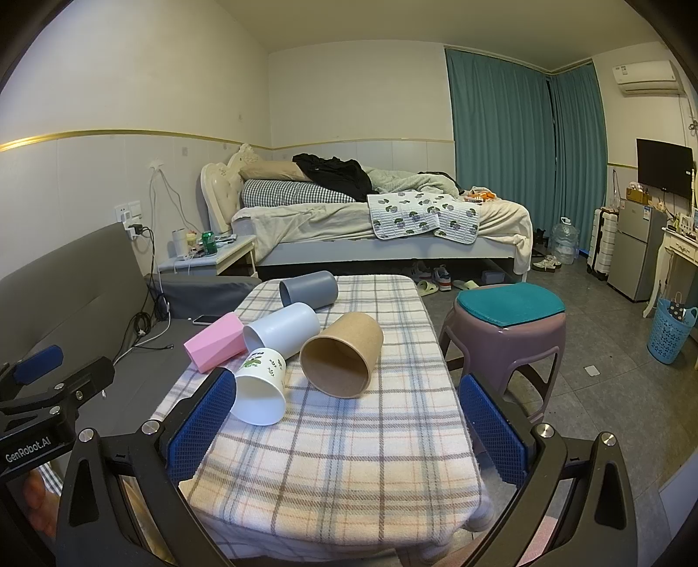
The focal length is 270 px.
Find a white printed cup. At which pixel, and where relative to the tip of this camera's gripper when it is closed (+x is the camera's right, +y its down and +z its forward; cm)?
(261, 389), offset (-9.3, 6.5, 13.1)

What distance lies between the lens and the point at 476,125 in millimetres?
2469

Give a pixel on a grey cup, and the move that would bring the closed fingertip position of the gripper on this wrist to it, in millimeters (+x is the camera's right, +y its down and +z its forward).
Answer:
(310,289), offset (-72, -44, 369)

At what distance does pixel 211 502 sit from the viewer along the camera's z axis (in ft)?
0.566

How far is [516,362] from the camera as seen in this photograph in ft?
1.633

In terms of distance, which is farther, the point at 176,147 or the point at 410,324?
the point at 176,147

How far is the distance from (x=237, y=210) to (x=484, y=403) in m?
1.907

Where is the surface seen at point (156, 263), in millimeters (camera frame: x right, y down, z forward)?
(-977, -151, 1109)

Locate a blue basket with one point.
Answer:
(672,332)

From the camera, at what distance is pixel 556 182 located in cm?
257.8

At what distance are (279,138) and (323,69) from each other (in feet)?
3.289

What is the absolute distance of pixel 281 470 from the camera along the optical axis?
219 mm

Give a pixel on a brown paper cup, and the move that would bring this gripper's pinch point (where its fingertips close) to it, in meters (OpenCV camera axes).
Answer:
(343, 356), offset (-0.009, 0.054, 0.252)

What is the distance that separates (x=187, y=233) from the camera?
1.258m

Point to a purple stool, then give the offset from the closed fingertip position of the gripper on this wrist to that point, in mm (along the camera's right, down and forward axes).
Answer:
[508, 332], offset (336, 45, 364)

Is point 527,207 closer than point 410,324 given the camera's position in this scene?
No

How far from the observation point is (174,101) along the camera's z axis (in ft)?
3.368

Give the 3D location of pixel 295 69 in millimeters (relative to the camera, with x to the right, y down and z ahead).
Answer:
(-615, -2605, 2285)

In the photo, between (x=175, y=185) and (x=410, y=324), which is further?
(x=175, y=185)

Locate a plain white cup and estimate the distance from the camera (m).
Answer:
(284, 328), 0.364 m

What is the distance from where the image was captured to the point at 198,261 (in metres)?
1.103

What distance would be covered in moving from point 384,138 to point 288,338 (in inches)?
114.76

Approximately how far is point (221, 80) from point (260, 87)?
0.909 m
